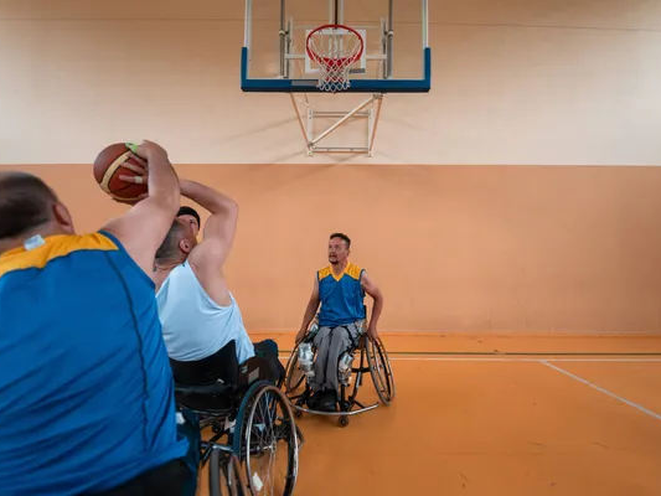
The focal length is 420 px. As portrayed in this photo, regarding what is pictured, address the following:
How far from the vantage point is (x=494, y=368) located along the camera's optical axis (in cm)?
391

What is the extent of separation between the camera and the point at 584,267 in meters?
5.39

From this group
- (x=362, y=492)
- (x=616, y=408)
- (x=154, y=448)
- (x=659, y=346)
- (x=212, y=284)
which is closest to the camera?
(x=154, y=448)

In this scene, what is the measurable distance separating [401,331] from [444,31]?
155 inches

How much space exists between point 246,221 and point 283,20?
238 centimetres

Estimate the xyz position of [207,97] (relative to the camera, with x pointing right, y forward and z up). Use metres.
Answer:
(-1.60, 5.51, 1.96)

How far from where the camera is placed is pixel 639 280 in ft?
17.6

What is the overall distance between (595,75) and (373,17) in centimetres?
330

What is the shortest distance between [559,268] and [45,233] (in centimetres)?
576

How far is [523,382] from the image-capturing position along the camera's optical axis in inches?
137

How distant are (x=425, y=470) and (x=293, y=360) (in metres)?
1.15

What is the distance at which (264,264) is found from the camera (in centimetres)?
542

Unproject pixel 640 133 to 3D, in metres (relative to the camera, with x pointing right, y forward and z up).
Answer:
(4.00, 5.42, 1.48)

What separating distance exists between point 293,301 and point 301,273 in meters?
0.38

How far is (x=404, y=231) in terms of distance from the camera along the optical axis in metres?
5.44

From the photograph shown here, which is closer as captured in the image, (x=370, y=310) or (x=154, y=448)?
(x=154, y=448)

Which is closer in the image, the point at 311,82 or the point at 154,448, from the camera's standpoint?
the point at 154,448

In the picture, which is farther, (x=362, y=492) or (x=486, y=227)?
(x=486, y=227)

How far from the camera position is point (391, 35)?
147 inches

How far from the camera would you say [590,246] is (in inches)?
212

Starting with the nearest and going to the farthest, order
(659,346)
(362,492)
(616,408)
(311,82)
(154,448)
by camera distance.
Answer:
1. (154,448)
2. (362,492)
3. (616,408)
4. (311,82)
5. (659,346)

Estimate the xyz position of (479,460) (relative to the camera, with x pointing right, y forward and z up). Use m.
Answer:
(0.77, 2.17, -1.10)

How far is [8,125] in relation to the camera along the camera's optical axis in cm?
543
